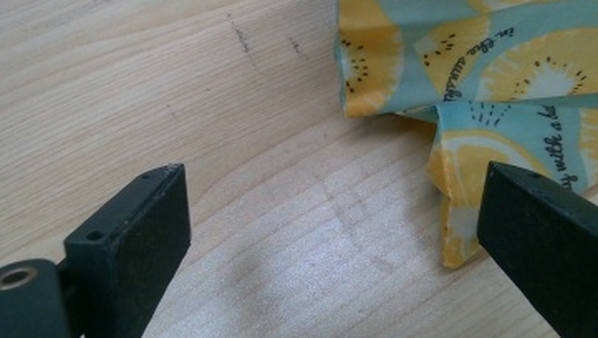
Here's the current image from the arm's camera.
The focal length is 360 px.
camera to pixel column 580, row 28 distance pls 5.4 in
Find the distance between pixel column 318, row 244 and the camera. 5.0 in
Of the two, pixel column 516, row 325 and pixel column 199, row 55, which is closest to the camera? Pixel column 516, row 325
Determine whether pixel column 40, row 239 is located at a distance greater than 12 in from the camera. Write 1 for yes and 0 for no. 0
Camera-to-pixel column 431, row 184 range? 5.2 in
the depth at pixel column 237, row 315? 4.7 in
